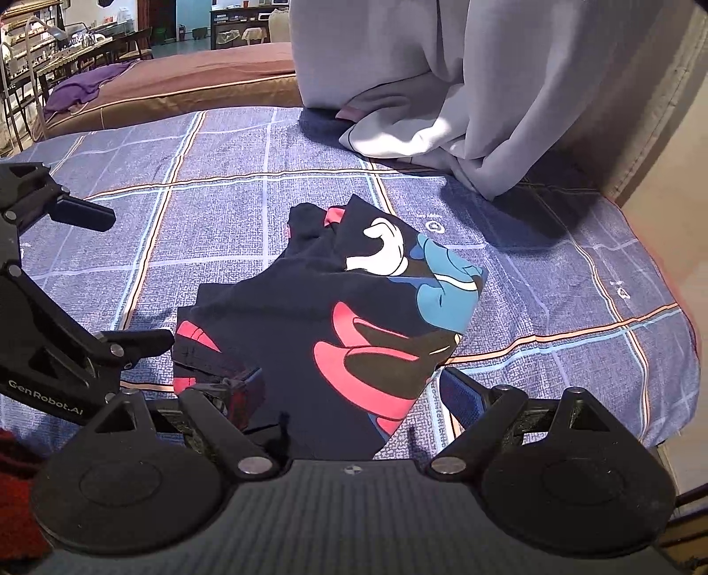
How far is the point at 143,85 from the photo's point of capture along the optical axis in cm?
75.4

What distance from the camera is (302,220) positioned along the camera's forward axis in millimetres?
330

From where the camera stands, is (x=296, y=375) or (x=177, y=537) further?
(x=296, y=375)

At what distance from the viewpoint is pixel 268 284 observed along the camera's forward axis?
26.7 cm

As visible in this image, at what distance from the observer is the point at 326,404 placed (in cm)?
22.2

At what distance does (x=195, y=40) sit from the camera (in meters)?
3.387

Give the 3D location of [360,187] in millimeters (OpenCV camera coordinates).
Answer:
(7, -137, 423)

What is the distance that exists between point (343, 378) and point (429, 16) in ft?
1.309

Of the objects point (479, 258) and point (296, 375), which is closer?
point (296, 375)

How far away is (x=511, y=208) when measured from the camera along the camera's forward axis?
43.7 centimetres

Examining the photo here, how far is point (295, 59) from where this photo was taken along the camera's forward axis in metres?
0.405

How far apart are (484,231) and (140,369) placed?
0.405m

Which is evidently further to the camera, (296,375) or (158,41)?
(158,41)

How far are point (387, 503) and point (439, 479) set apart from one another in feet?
0.039

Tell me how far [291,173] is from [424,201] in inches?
7.23

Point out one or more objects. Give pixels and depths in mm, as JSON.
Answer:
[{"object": "bed", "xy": [309, 155], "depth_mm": 458}]

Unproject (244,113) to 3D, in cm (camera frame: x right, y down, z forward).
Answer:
(-20.1, -32.2, 51.7)

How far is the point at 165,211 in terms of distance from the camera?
1.194 feet
